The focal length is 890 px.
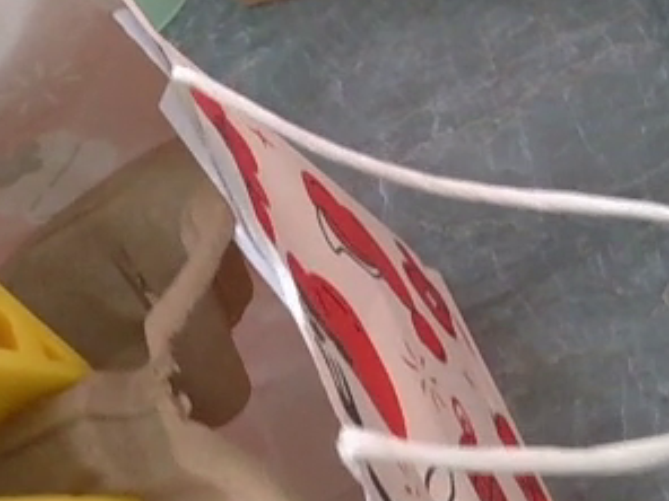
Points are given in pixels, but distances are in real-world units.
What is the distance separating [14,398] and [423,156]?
289 mm

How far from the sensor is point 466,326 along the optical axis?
15.69 inches

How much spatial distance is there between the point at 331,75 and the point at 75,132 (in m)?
0.257

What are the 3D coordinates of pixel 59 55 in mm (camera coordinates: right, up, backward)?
(-68, 48, -221)

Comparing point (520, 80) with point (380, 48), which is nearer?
point (520, 80)

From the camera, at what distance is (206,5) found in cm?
53.8

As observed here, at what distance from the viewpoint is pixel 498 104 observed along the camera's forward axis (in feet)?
1.404

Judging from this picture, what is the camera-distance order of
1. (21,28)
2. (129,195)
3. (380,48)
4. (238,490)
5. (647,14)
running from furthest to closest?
(380,48) > (647,14) > (129,195) > (21,28) > (238,490)

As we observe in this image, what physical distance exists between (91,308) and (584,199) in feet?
0.744

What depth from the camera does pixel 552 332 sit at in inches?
15.00

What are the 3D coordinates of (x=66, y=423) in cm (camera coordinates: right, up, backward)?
(-5.5, -3.5, -17.5)

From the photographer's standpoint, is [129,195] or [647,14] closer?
[129,195]

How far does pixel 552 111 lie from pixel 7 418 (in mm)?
300

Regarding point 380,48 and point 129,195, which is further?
point 380,48

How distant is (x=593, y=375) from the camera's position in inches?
14.47

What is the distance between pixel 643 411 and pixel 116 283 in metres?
0.217

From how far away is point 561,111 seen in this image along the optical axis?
1.353ft

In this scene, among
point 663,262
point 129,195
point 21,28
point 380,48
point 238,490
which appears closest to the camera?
point 238,490

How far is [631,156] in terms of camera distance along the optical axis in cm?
39.1

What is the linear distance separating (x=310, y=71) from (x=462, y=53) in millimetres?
84

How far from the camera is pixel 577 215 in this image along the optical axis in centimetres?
39.3

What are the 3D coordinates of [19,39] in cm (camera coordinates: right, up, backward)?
(-7.7, 5.1, -21.6)

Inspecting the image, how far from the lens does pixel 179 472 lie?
16.9cm
